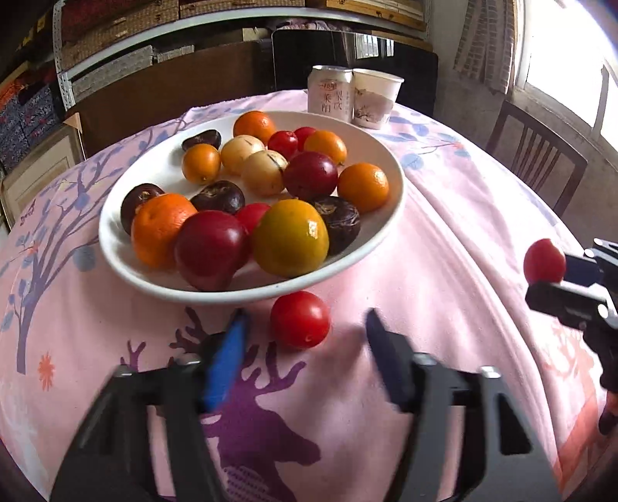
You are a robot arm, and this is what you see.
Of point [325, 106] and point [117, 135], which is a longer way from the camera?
Point [117, 135]
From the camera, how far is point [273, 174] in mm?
169 mm
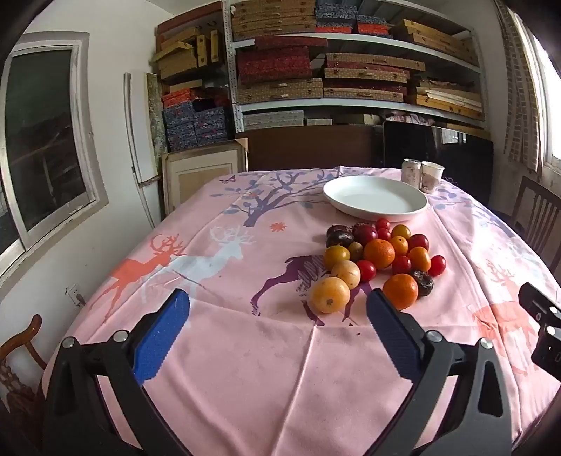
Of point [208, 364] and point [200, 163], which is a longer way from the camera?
Point [200, 163]
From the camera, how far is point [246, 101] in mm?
1186 mm
